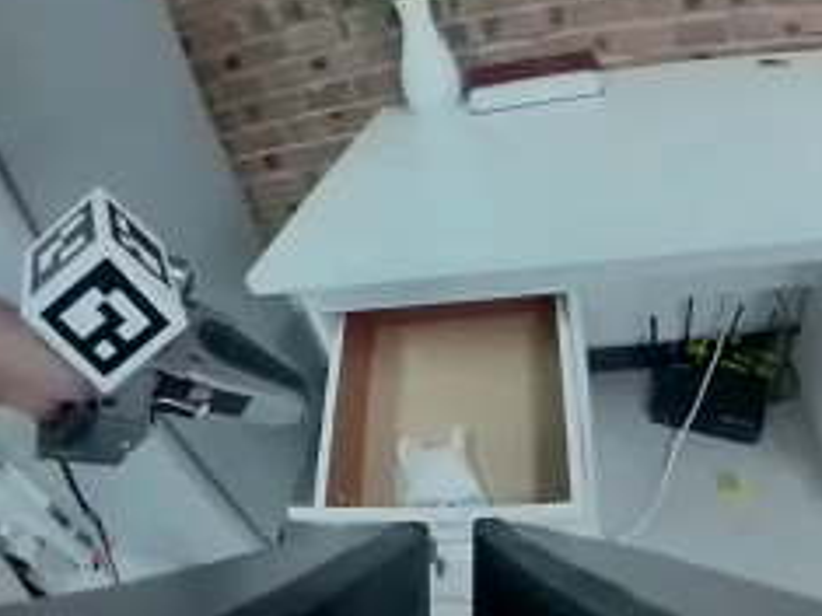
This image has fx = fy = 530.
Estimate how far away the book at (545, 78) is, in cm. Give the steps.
Actual size ≈ 23.5 cm
Edge pixels: (465, 92), (600, 70)
Apparent size = sqrt((600 - 465)^2 + (92 - 70)^2) = 137 px
Distance = focal length * actual size / apparent size = 530 * 23.5 / 137 = 90.9 cm
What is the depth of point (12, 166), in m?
0.628
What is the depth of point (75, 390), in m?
0.267
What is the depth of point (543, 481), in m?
0.627
